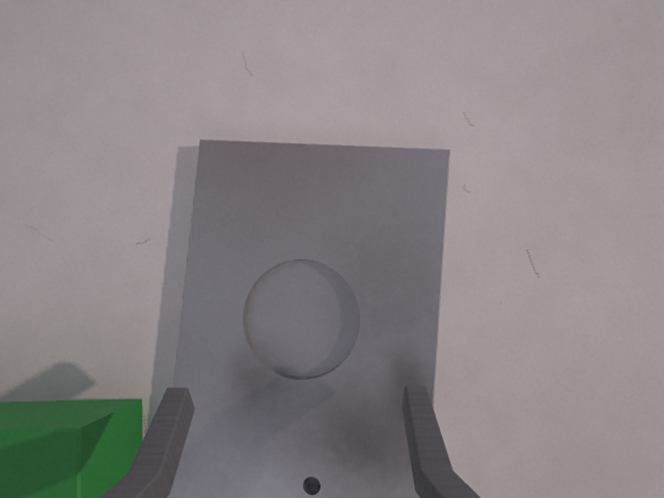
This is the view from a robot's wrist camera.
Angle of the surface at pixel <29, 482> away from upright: 90°
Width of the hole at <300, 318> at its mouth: 43 millimeters
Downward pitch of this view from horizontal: 81°
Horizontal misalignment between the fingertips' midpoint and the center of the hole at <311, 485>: 36 millimeters
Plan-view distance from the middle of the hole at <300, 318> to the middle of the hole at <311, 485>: 57 millimeters
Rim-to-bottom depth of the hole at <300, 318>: 5 millimeters
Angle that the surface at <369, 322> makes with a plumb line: 90°
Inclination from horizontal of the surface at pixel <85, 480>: 89°
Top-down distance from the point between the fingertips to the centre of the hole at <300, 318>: 21 millimeters
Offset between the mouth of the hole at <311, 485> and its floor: 6 millimeters
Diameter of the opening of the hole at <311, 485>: 6 millimeters
